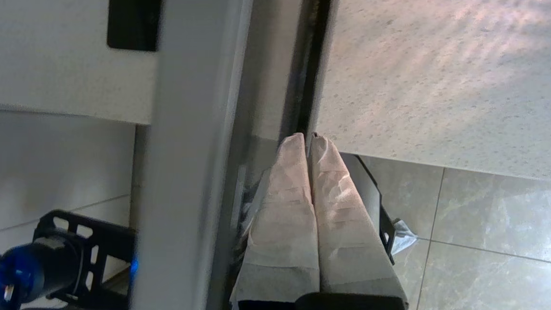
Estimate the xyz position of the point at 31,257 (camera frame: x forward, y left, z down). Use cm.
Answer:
(39.3, 31.9, 13.4)

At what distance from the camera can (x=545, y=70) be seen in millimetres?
323

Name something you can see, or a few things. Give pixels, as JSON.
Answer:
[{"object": "door", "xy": [193, 156]}]

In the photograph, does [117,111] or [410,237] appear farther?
[410,237]

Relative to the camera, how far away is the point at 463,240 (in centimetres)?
110.1

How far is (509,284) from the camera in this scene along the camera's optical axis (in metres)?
1.08

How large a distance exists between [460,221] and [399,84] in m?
0.96

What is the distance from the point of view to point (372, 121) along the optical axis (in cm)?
36.8

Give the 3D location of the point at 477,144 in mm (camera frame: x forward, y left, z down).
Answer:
(344, -227, -12)

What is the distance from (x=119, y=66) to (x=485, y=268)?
1297mm

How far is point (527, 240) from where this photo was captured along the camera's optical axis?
3.430 ft

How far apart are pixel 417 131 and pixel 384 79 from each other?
71 millimetres

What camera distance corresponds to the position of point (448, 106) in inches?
13.69

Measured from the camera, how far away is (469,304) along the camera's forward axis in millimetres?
1126

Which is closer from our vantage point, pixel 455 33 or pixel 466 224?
pixel 455 33

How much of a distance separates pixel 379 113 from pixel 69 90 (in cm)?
45.2

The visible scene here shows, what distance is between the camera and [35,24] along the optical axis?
476 mm

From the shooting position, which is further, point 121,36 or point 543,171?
point 121,36
